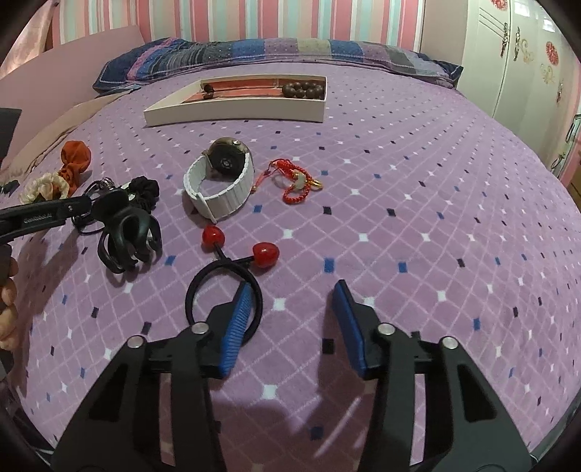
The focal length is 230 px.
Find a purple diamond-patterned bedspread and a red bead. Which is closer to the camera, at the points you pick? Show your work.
Purple diamond-patterned bedspread: pixel (445, 225), depth ≈ 16.3 cm
Red bead: pixel (267, 253), depth ≈ 13.1 cm
Compare the depths: 13.1 < 16.3
Closer: red bead
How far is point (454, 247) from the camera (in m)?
0.15
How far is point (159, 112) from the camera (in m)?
0.31
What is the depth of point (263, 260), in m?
0.13
